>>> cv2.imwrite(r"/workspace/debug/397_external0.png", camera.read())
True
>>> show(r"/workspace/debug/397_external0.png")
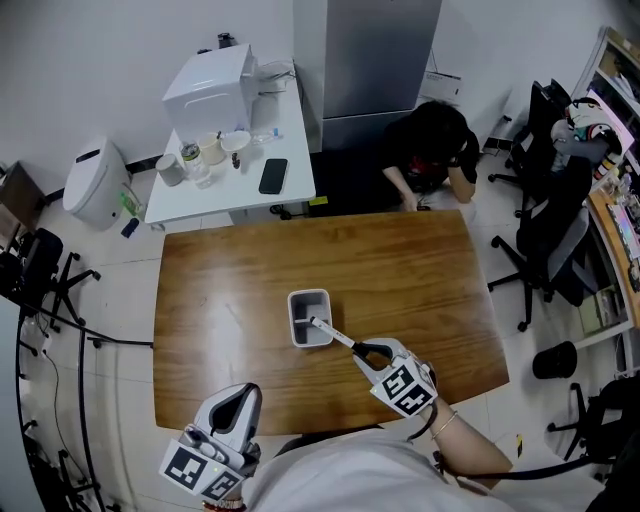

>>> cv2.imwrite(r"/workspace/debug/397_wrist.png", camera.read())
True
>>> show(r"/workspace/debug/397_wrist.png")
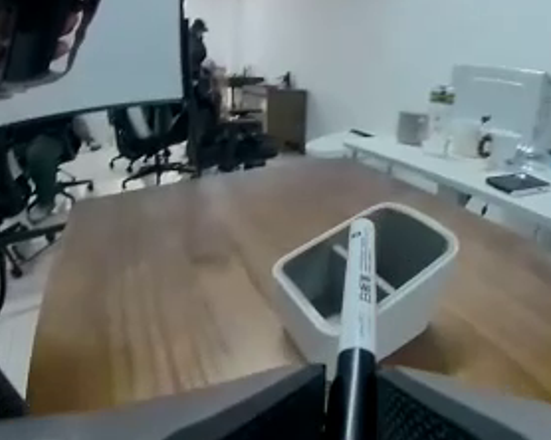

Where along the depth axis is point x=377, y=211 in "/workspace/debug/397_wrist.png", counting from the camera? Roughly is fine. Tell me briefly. 26 centimetres or so.
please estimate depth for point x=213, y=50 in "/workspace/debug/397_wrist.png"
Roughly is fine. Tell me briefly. Roughly 506 centimetres from the viewpoint.
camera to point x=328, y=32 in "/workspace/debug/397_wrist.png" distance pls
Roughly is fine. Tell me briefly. The camera is 259 centimetres from point x=328, y=32 in "/workspace/debug/397_wrist.png".
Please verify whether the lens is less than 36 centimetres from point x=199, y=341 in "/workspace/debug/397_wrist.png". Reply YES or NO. YES.
